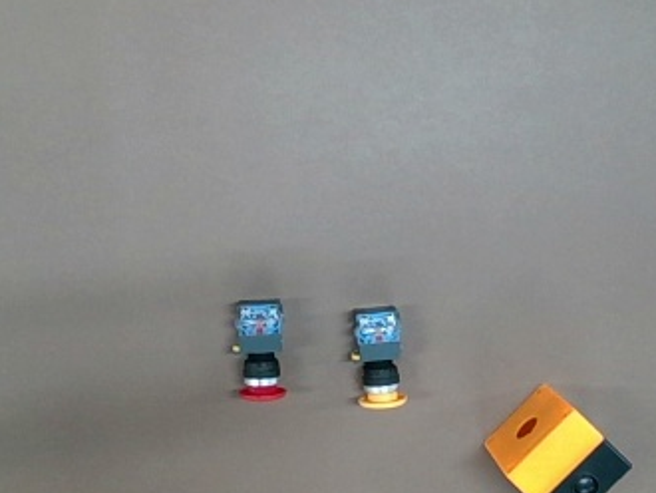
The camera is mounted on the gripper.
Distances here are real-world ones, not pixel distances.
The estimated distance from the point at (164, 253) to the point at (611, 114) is 14.5 inches.
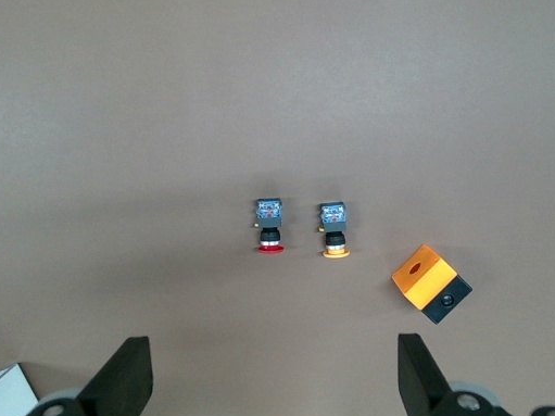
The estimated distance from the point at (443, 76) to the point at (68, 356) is 27.6 inches.
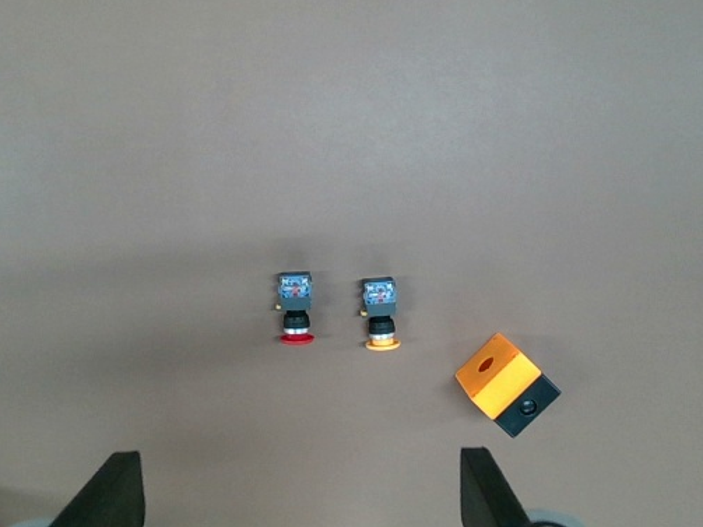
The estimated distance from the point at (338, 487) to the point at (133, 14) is 22.6 inches.
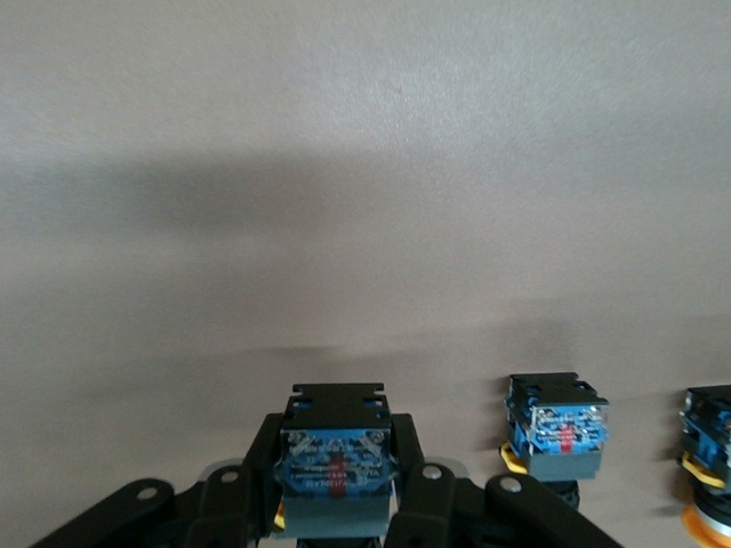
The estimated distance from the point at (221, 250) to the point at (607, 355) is 7.1 inches.
